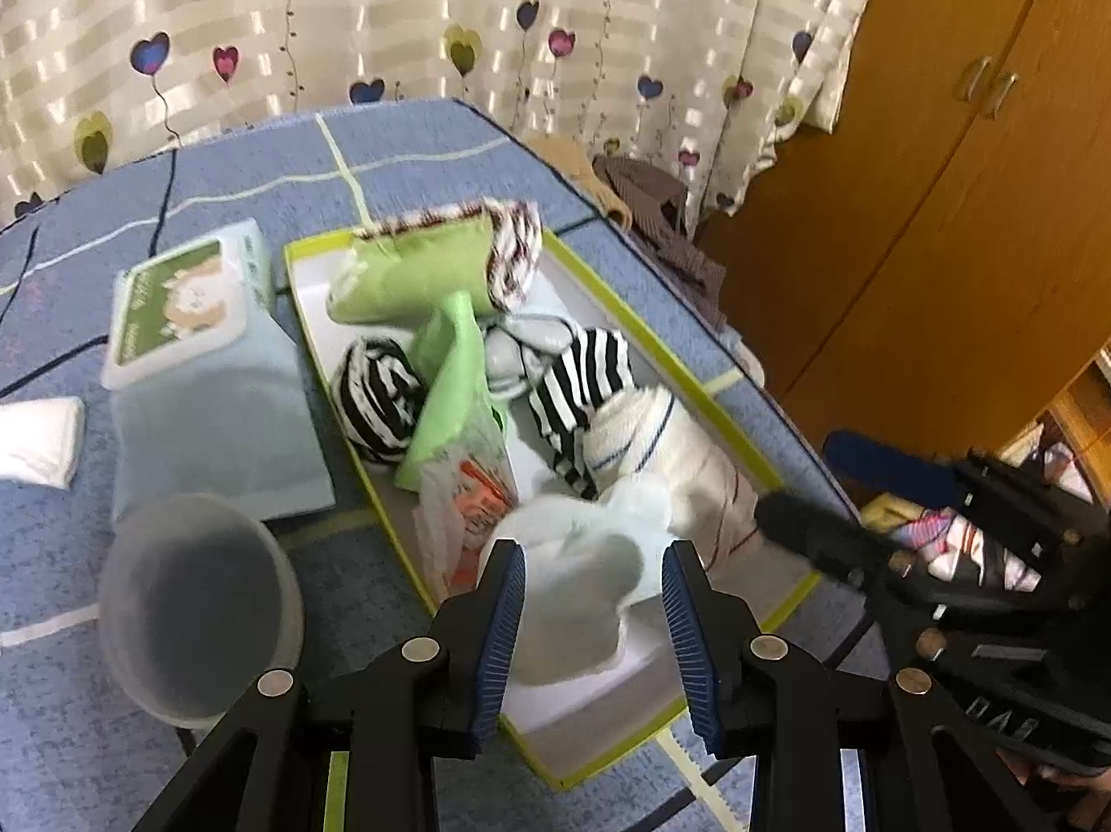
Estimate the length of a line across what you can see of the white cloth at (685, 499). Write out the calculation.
Actual size ~ 7.6 cm
Edge pixels: (603, 405), (733, 553)
Size in the image = sqrt((733 - 603)**2 + (553 - 405)**2) = 197 px
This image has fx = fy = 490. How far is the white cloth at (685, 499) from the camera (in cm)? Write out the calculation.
Depth = focal length * actual size / size in the image = 490 * 7.6 / 197 = 18.9 cm
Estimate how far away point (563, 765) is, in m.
0.140
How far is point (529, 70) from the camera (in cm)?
56.4
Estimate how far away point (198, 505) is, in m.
0.112
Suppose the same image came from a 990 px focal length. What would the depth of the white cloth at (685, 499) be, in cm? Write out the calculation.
Depth = focal length * actual size / size in the image = 990 * 7.6 / 197 = 38.2 cm
